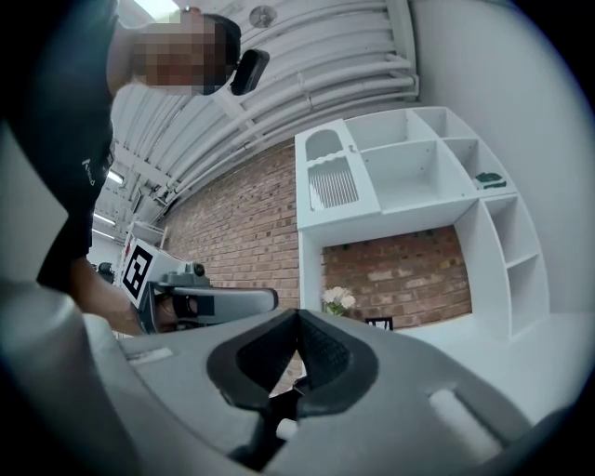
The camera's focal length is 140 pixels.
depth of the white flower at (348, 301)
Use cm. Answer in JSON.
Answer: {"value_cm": 53.3}
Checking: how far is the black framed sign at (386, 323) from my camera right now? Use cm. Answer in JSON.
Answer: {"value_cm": 46.8}
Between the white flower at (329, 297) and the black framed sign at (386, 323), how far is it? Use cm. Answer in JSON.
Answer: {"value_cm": 26.7}
